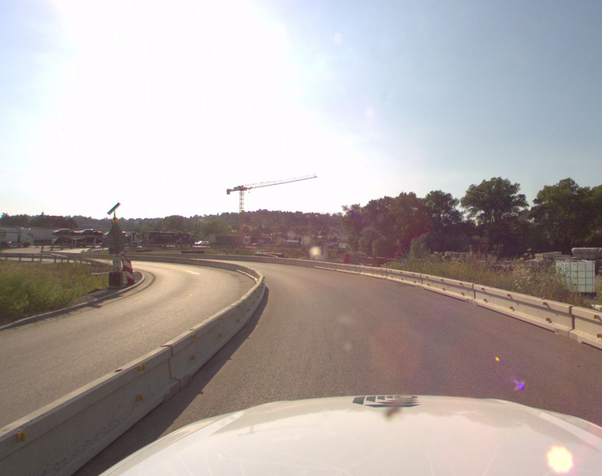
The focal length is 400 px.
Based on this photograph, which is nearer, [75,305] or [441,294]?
[441,294]

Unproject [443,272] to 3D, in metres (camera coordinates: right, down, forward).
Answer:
(4.96, 1.17, 12.98)

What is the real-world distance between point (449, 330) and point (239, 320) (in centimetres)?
403

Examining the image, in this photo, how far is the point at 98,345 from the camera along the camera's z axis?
7.64 metres

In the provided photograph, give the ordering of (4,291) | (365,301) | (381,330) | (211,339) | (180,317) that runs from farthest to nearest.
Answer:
(4,291) > (365,301) > (180,317) > (381,330) > (211,339)

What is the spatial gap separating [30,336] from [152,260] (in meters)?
38.4

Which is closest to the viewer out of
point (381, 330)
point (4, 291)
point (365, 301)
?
point (381, 330)

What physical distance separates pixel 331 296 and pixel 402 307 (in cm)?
330

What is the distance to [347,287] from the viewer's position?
49.9 ft

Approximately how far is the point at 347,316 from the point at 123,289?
1231cm

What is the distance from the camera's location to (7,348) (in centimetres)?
809

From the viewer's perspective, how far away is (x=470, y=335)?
624cm

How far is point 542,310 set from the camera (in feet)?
21.2

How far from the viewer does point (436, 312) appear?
8.53m

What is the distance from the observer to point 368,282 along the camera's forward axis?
1708 cm

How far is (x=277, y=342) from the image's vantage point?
6.82 meters

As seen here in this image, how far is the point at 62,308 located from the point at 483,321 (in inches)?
455

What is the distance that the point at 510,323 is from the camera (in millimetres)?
6830

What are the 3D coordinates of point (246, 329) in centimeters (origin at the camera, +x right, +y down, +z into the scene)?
(-97, 175, 808)

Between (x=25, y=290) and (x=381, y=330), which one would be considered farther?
(x=25, y=290)

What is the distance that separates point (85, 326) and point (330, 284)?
9.20 meters

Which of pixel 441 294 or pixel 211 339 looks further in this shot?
pixel 441 294

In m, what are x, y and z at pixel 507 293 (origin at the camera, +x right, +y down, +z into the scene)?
(4.34, 1.14, 7.66)
